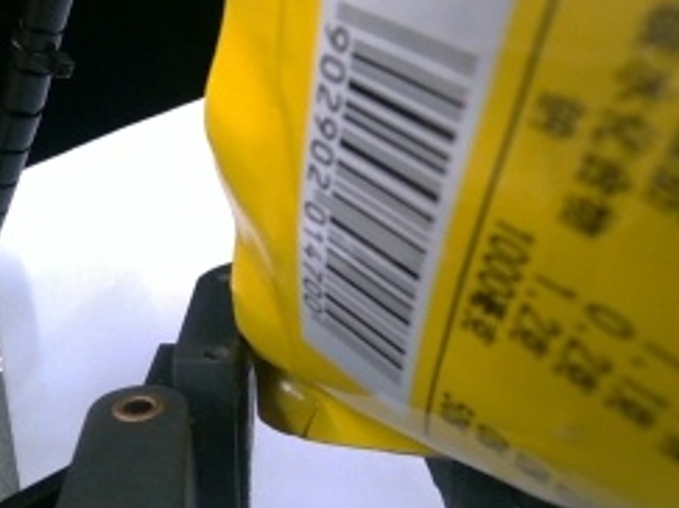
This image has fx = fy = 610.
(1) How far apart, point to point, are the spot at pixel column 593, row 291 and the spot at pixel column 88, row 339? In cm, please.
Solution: Around 26.5 cm
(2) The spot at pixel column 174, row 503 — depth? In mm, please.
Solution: Around 59 mm
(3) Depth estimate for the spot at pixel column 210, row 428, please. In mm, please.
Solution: Around 84 mm
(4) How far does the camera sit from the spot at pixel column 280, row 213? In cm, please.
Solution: Around 7.0 cm
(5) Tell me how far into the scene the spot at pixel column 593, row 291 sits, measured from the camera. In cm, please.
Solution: Around 4.9 cm
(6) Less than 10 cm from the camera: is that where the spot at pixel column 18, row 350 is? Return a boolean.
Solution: False
